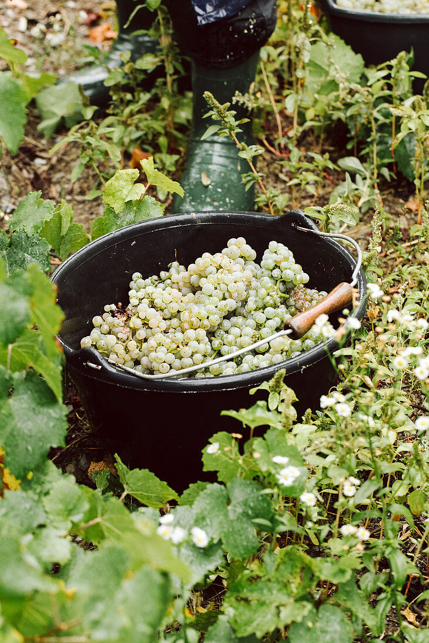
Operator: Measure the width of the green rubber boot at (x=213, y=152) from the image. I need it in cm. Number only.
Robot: 10.0
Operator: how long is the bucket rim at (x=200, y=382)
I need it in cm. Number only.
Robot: 31.3
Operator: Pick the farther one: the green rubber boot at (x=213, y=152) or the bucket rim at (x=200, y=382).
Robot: green rubber boot
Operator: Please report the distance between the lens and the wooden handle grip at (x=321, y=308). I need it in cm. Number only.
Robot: 87.5
